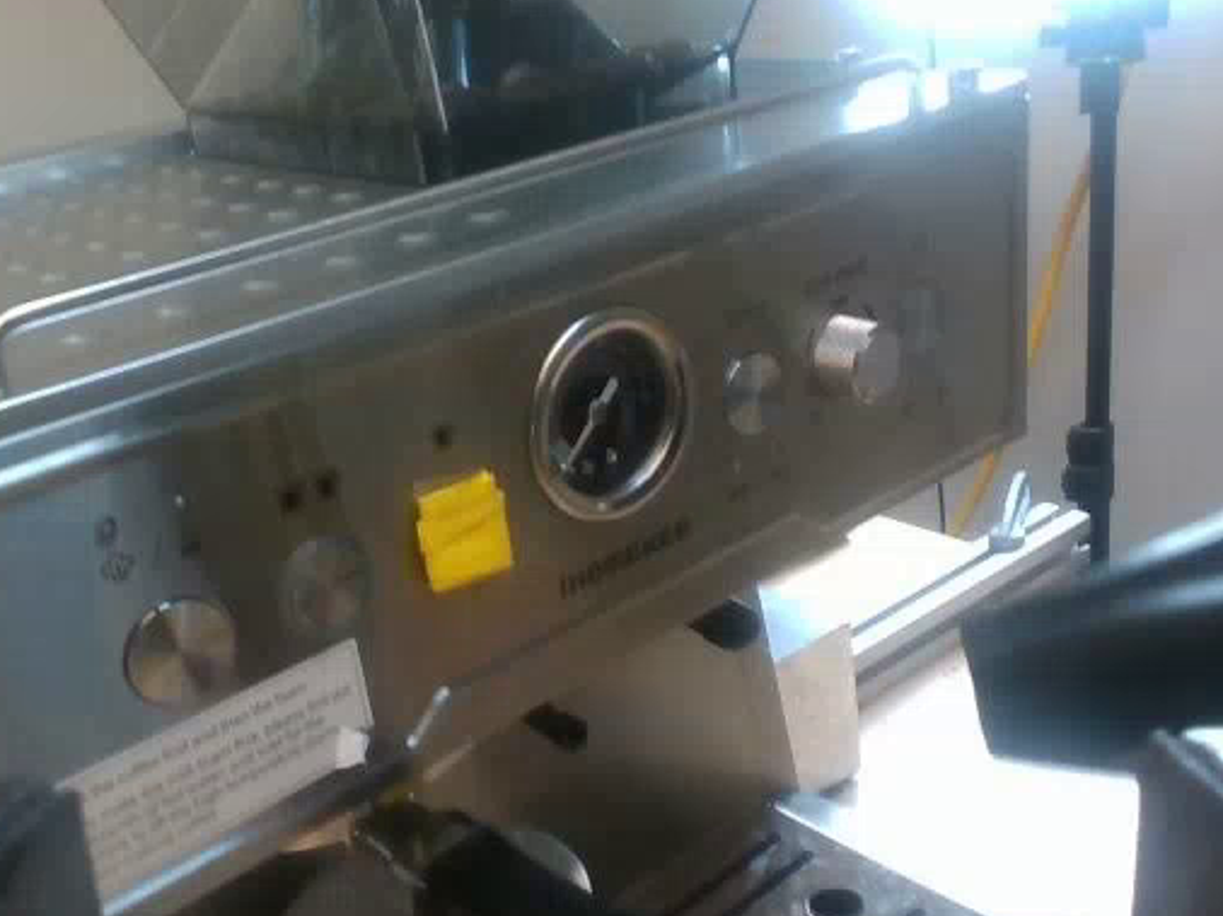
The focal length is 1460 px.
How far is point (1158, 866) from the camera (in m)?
0.114
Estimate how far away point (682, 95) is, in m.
0.385
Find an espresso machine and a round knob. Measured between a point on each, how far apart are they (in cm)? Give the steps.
Espresso machine: pixel (337, 448), depth ≈ 26.2 cm
Round knob: pixel (180, 651), depth ≈ 24.9 cm
Difference across the image ≈ 4.3 cm
Depth difference = 26.2 - 24.9 = 1.3 cm
Total distance = √(difference across the image² + depth difference²) = √(4.3² + 1.3²) = 4.5 cm
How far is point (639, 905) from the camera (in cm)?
50.1
